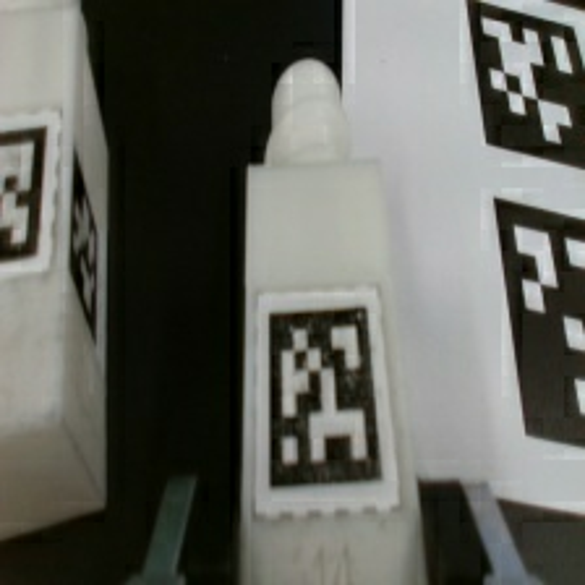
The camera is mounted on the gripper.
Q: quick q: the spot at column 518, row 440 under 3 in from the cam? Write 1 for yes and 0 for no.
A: 0
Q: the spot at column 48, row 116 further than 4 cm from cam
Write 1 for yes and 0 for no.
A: 1
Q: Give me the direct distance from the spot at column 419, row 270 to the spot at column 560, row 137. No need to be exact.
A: Estimated: 7 cm.
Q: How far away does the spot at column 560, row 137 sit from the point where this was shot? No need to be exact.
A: The depth is 16 cm.
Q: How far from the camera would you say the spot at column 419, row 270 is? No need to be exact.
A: 13 cm, roughly.
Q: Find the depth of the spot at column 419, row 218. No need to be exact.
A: Roughly 13 cm from the viewpoint.
